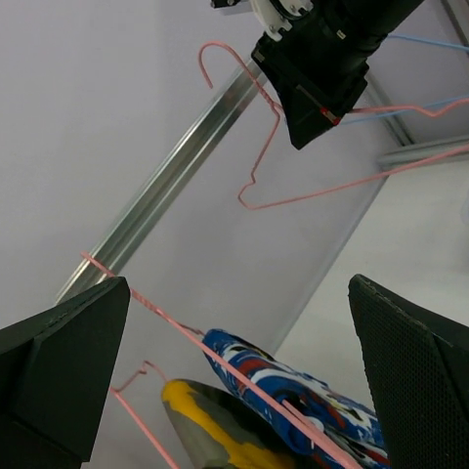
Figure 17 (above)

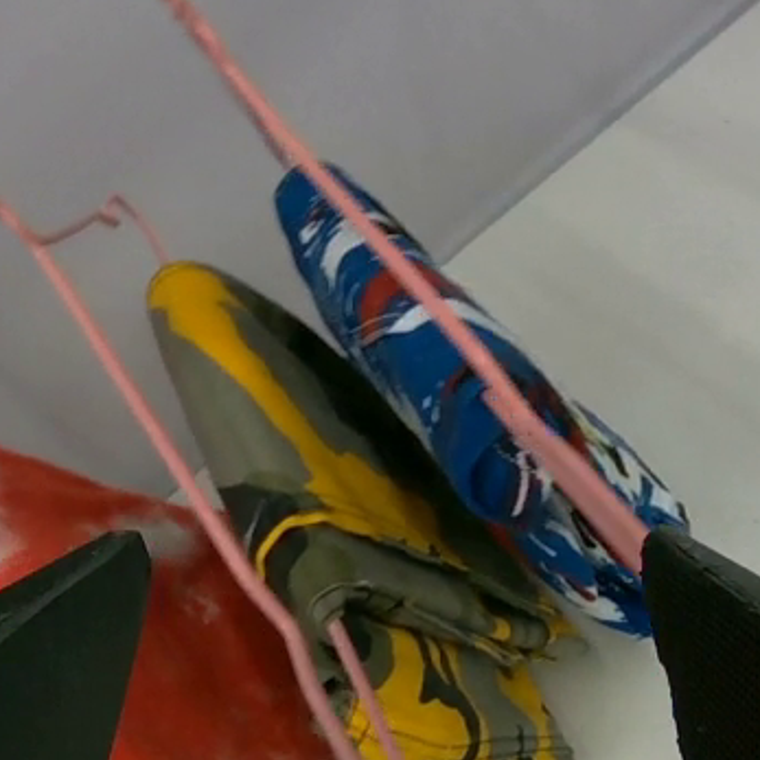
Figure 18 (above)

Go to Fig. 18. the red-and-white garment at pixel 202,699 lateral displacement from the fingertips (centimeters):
left 9
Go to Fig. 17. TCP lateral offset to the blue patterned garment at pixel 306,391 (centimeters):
right 7
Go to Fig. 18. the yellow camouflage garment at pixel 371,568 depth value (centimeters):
31
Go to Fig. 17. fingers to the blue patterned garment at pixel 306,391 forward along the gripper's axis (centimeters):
4
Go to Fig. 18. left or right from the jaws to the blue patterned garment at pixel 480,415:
right
